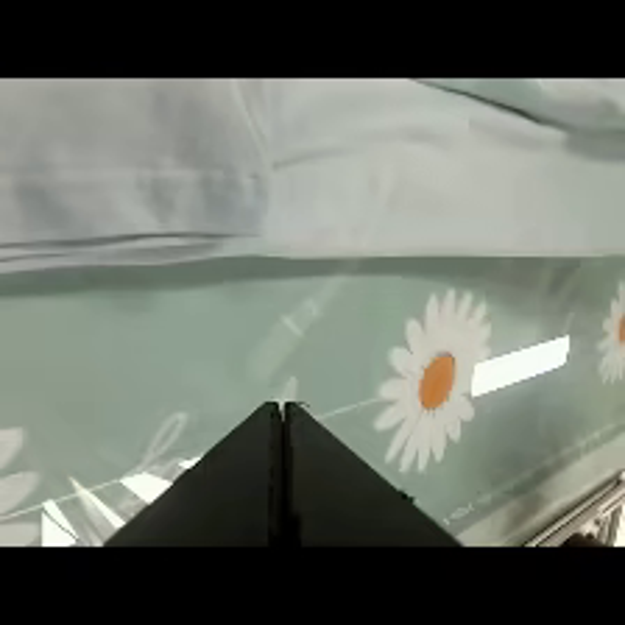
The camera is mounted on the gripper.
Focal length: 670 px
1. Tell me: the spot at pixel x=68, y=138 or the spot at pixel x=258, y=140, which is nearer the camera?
The spot at pixel x=68, y=138
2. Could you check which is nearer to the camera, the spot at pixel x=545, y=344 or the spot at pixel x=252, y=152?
The spot at pixel x=252, y=152
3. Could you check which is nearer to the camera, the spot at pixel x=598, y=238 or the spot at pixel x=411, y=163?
The spot at pixel x=411, y=163
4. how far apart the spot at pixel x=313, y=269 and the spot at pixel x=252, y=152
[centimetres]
About 6.8 centimeters
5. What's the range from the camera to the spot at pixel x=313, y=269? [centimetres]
About 32.4 centimeters
